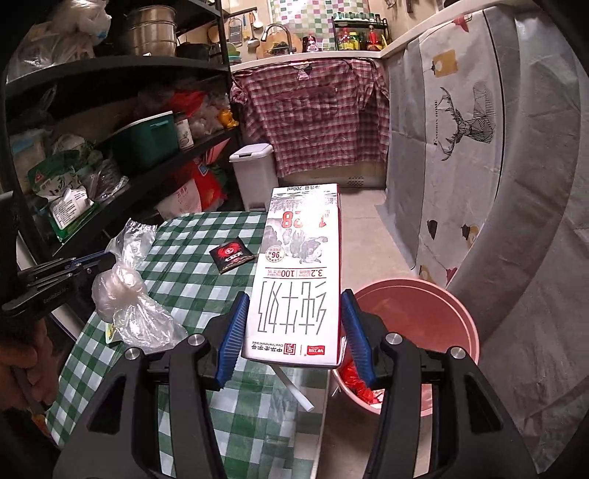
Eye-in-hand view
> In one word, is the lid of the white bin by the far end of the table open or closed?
Closed
> Range to pixel (381, 335)? I need it in cm.
about 8.0 cm
> I'm wondering how far the red-and-white milk carton near (298, 279) is from pixel (381, 335). I need it in cm.
about 5.2 cm
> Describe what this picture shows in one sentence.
A gripper with blue pads holds a red-and-white carton above a table with a green checked cloth, beside a pink basin and cluttered shelves.
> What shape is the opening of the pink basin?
Round
> Can you tell how far the pink plastic basin near (434, 313) is from the camera? I need it in cm.
about 35.0 cm
